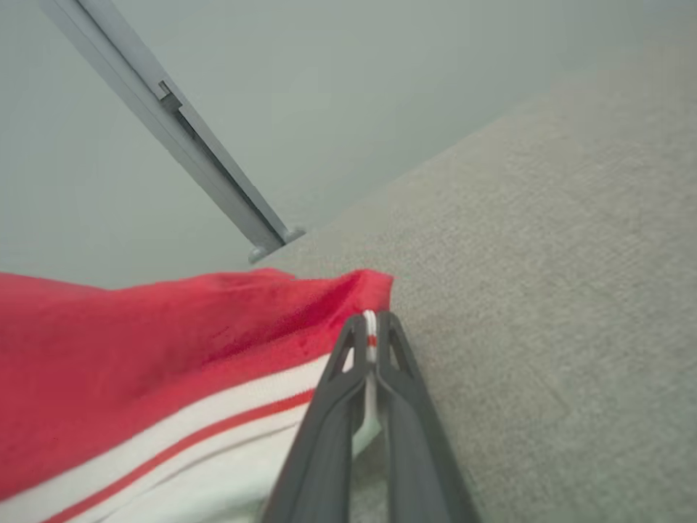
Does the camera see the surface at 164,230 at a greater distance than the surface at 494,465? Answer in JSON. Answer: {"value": true}
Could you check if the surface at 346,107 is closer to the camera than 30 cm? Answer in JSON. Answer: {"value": false}
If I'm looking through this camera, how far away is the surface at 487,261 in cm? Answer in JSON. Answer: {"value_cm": 16}
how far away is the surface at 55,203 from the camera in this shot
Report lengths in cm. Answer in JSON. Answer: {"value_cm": 53}
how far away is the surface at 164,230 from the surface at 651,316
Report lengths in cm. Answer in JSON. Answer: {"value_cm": 62}
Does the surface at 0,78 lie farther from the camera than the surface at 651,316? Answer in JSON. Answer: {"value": true}
